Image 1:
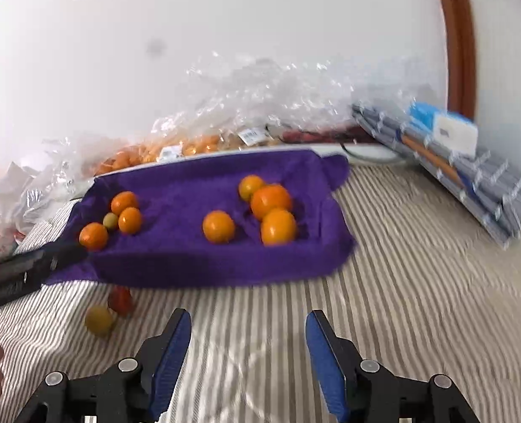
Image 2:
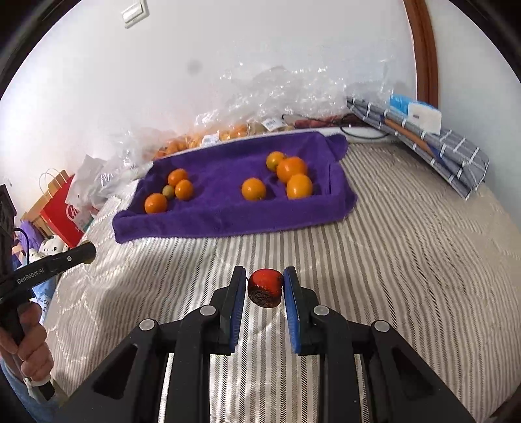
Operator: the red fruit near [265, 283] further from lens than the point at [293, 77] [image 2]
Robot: no
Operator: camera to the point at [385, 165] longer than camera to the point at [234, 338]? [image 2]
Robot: yes
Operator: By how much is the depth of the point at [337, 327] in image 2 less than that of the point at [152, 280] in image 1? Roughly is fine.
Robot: 16 cm
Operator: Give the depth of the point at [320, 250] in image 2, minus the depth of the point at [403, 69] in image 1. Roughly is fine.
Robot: -24 cm
